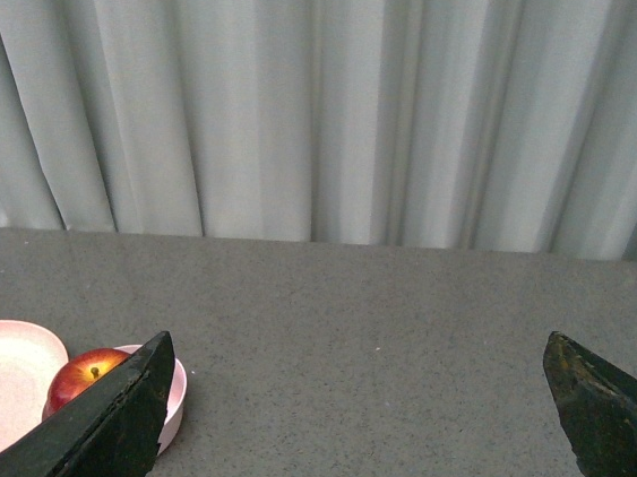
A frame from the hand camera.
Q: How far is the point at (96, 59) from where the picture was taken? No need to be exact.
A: It's 596 millimetres away.
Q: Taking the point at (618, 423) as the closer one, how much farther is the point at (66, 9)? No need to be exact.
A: My estimate is 497 millimetres.
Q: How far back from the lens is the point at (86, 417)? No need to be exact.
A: It's about 71 millimetres away.
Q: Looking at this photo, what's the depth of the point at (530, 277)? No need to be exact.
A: About 640 millimetres.
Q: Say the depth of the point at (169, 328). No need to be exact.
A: 537 millimetres.
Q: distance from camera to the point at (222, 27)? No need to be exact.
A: The camera is 570 millimetres from the point at (222, 27).
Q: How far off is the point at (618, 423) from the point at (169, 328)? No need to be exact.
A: Roughly 520 millimetres in a straight line.
